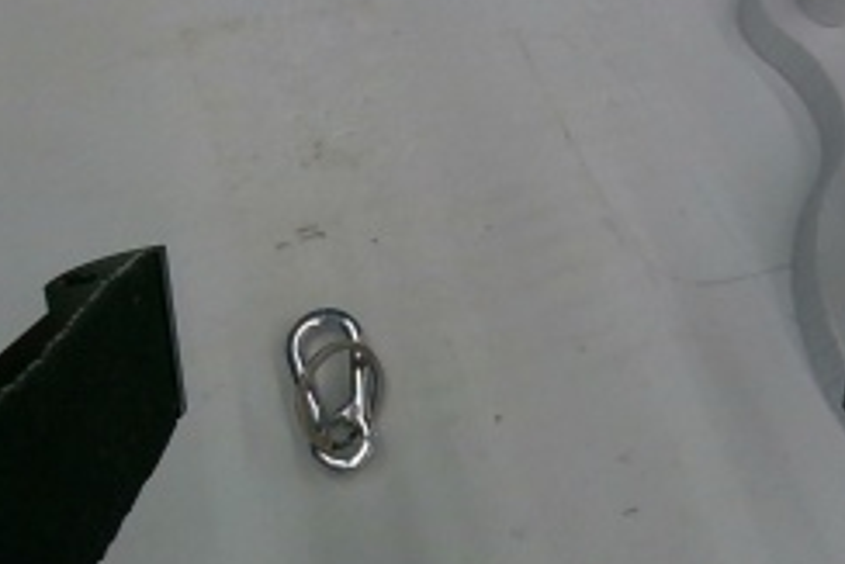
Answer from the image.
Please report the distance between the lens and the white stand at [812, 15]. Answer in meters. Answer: 0.299 m
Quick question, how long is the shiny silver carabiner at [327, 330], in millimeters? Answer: 48 mm
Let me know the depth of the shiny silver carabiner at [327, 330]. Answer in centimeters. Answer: 22.6 cm
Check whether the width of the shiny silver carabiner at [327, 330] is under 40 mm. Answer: yes
